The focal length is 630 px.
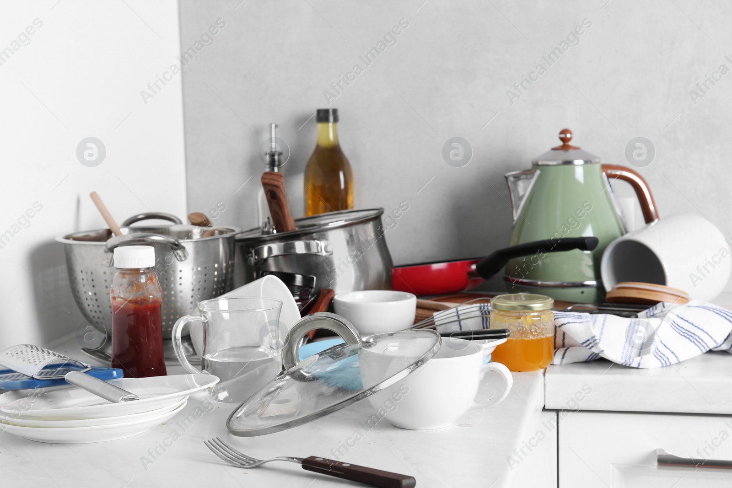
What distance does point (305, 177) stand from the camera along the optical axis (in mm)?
1282

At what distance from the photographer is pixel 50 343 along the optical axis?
3.11 feet

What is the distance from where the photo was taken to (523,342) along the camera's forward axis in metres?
0.78

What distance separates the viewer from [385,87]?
129 centimetres

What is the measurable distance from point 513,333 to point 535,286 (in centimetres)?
33

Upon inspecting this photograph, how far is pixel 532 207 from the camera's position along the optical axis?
1.09 meters

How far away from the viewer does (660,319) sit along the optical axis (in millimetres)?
814

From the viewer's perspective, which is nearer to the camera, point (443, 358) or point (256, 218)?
point (443, 358)

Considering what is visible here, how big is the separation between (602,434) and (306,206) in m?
0.72

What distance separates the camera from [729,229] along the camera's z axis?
47.5 inches

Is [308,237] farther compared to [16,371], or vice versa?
[308,237]

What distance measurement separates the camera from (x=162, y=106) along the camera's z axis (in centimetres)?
128

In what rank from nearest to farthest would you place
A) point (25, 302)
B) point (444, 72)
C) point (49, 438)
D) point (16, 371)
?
1. point (49, 438)
2. point (16, 371)
3. point (25, 302)
4. point (444, 72)

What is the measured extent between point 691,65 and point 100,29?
1.08 metres

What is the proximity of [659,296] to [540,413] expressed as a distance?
0.96ft

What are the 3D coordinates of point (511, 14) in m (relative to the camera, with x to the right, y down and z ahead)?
(0.29, -0.45, 1.23)

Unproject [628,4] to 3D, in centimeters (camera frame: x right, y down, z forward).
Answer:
(50, -46, 120)

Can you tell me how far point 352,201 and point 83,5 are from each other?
59 cm

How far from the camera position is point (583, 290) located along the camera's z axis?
3.45 ft

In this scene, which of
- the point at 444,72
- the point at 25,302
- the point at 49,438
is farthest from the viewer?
the point at 444,72

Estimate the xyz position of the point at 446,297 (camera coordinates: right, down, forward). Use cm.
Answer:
(15, 10, 117)

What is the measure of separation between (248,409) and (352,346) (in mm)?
112

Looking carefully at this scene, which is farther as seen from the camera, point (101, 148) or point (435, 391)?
point (101, 148)
